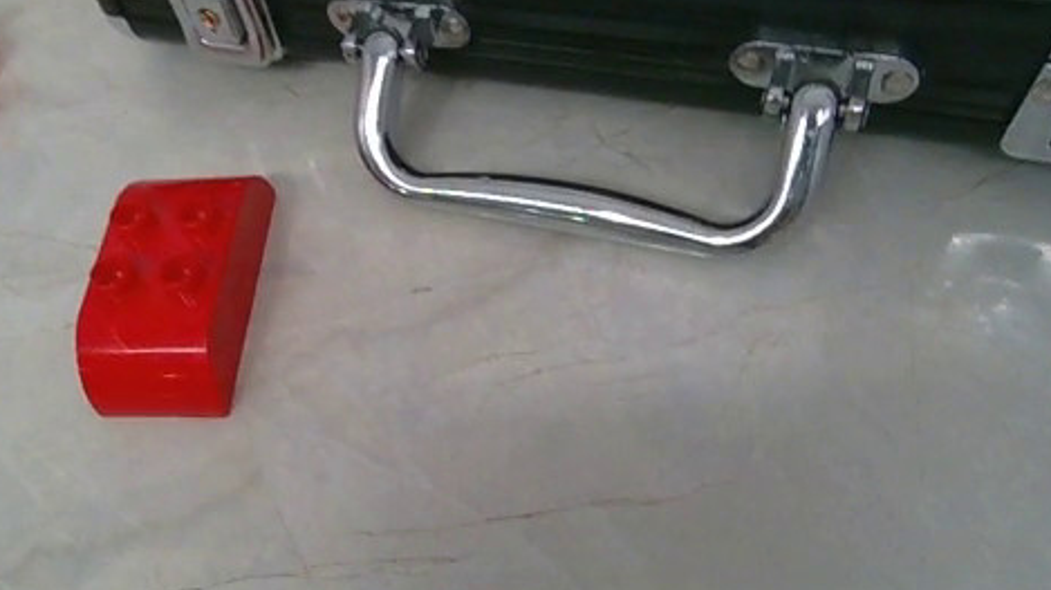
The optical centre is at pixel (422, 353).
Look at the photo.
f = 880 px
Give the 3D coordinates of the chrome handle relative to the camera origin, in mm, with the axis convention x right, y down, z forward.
[37, -35, 194]
